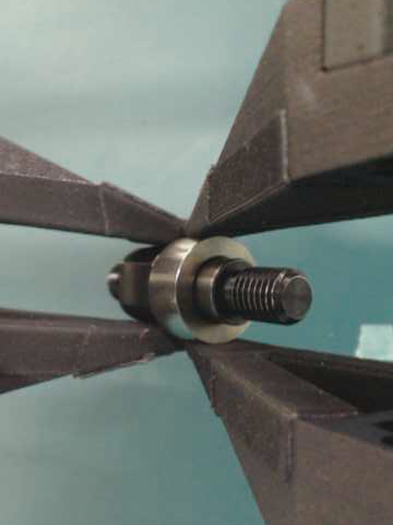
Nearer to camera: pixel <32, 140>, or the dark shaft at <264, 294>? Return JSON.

{"answer": "dark shaft at <264, 294>"}

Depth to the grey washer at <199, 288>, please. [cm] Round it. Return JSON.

{"answer_cm": 16}

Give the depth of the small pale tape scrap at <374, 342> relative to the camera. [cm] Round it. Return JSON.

{"answer_cm": 23}

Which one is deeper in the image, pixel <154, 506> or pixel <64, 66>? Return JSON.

{"answer": "pixel <64, 66>"}

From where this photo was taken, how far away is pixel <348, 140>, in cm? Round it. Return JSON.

{"answer_cm": 7}

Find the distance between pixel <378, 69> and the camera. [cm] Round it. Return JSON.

{"answer_cm": 7}

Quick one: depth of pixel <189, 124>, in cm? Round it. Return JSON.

{"answer_cm": 28}

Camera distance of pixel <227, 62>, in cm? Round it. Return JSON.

{"answer_cm": 28}

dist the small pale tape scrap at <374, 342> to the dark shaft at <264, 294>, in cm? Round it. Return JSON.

{"answer_cm": 10}

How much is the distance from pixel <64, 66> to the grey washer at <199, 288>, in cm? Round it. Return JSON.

{"answer_cm": 20}

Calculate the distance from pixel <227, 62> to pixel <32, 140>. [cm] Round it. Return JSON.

{"answer_cm": 10}

